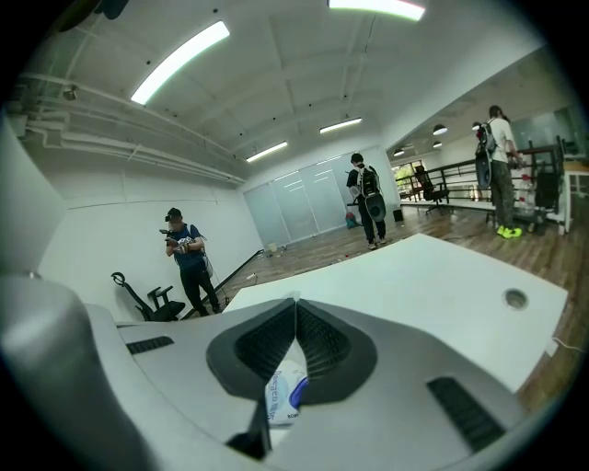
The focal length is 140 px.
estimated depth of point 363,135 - 12.7 feet
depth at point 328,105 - 9.7 feet
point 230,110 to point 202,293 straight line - 13.1 feet
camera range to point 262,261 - 12.6 feet
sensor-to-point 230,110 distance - 7.7 feet
